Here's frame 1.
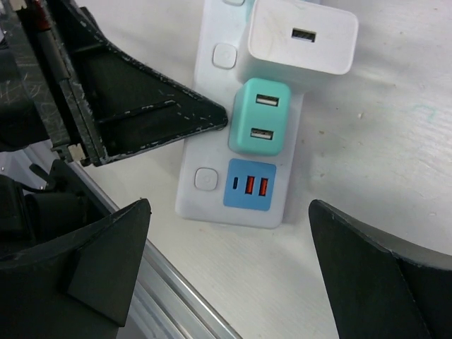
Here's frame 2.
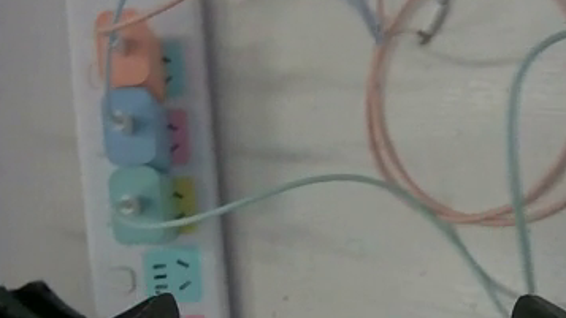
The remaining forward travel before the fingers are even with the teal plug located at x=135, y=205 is 6 in.
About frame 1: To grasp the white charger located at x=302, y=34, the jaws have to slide right.
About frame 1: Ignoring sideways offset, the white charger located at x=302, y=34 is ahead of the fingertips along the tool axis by 2 in.
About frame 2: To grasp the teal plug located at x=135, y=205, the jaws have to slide left.
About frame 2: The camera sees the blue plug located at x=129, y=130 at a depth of 13 in.
